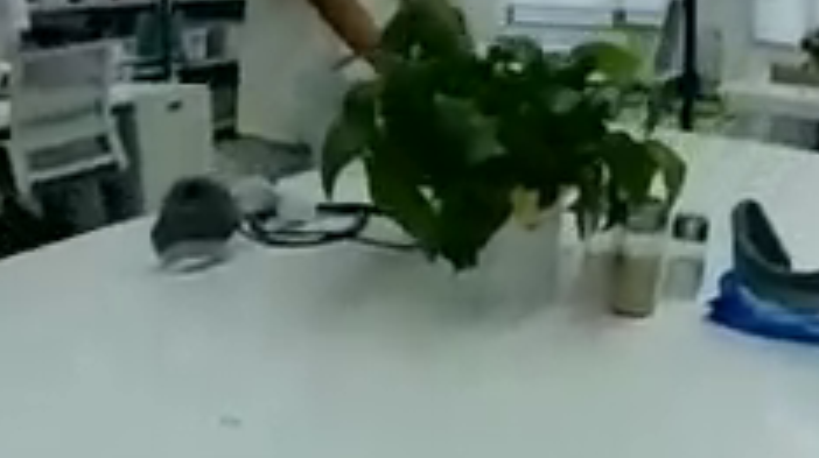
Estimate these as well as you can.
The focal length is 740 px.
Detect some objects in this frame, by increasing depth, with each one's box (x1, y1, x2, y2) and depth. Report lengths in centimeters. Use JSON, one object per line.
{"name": "green potted plant", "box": [322, 7, 686, 269], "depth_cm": 68.8}
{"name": "small glass jar", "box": [609, 203, 668, 318], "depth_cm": 77.1}
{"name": "small glass jar", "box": [665, 213, 710, 301], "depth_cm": 80.4}
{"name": "gray round object", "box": [150, 178, 242, 269], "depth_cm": 93.1}
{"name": "gray office chair", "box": [7, 42, 126, 203], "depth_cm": 274.5}

